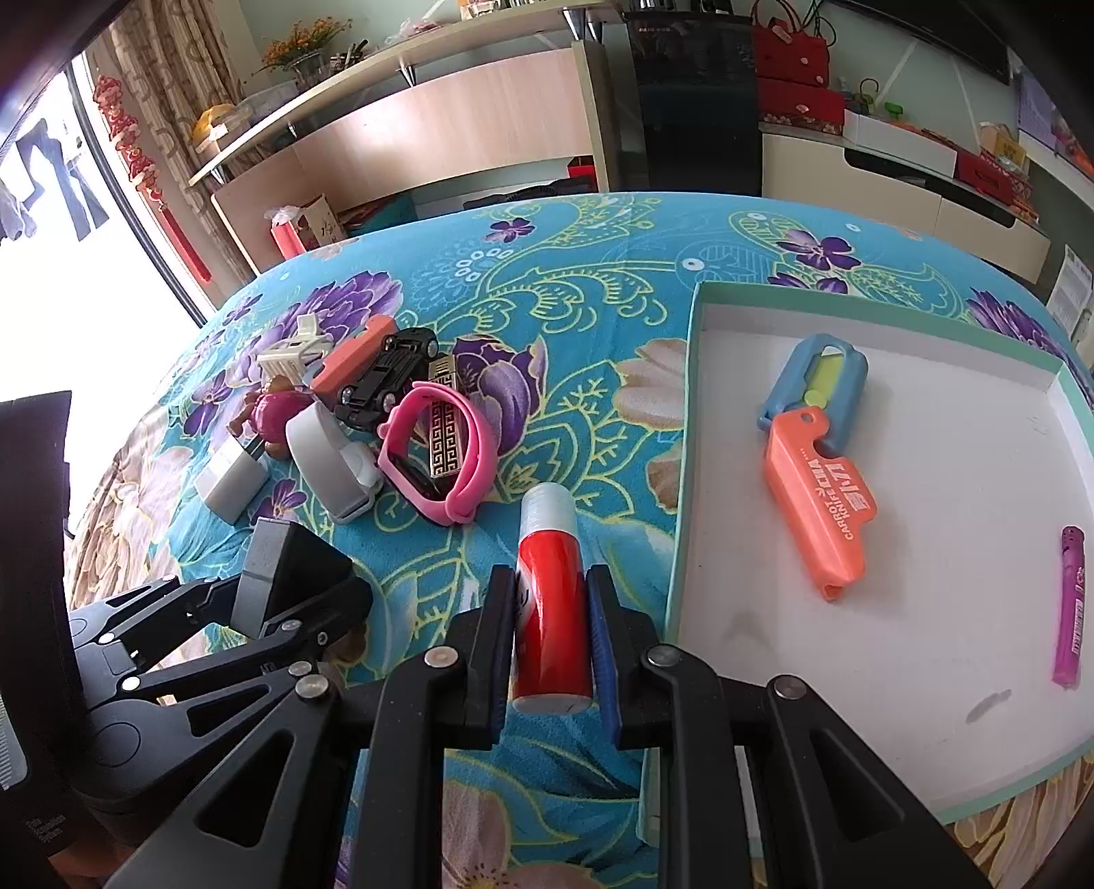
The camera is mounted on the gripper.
breadth of the red tube @ 551,602 (cm): 1.8
larger camera distance the shallow box @ 691,425 or the worktop @ 561,288: worktop
the red tube @ 551,602 depth estimate (cm): 10.5
